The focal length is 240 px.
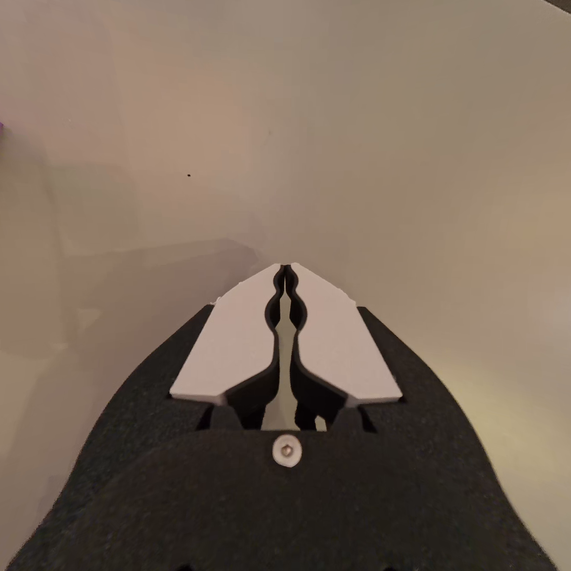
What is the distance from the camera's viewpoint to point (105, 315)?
0.160 meters

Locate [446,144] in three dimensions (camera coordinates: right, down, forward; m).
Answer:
(0.125, -0.110, 0.186)

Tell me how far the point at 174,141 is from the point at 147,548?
8.05 inches

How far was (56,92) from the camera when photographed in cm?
16.6

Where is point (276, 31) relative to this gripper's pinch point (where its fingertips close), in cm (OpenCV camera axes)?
(-0.7, -18.2, 3.8)

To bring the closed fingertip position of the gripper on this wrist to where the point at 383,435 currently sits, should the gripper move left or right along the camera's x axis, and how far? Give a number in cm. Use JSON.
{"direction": "right", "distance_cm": 2.2}

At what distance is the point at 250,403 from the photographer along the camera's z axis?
7.0 centimetres

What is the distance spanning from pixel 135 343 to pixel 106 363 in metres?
0.022

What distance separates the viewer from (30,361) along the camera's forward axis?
15.4 cm

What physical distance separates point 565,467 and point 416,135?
0.888ft

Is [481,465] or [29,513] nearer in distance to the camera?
[481,465]

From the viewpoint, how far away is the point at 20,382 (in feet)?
0.503

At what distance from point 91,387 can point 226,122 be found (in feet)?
0.671

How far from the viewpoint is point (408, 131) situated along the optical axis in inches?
7.27

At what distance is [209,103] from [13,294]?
0.186m

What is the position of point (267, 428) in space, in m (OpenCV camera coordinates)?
(-0.012, 0.097, 0.163)

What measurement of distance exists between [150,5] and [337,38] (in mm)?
140

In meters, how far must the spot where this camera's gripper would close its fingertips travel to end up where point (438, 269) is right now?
0.120

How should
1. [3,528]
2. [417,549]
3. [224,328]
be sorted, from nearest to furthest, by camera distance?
[417,549] < [224,328] < [3,528]

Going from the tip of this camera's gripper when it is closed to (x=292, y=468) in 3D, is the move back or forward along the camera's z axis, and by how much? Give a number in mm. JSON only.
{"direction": "back", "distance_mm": 96}

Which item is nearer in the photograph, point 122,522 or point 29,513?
point 122,522

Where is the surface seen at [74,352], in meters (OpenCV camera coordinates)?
(-0.139, 0.044, 0.157)

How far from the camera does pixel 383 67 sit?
0.186 meters

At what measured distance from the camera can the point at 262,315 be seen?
89mm

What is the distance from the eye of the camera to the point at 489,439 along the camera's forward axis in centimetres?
17.4

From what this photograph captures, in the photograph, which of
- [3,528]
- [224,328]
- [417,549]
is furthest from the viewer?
[3,528]
